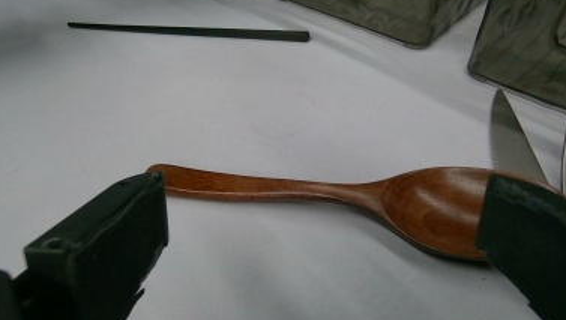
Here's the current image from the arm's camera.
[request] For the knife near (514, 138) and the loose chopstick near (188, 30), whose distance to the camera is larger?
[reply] the loose chopstick
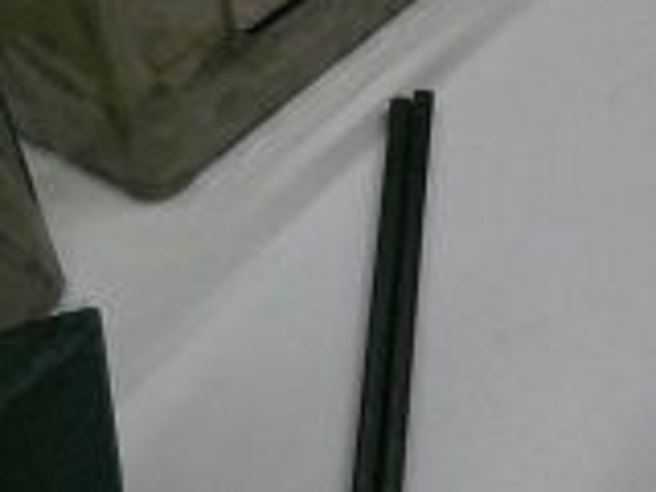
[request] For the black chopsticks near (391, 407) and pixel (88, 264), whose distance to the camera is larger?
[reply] pixel (88, 264)
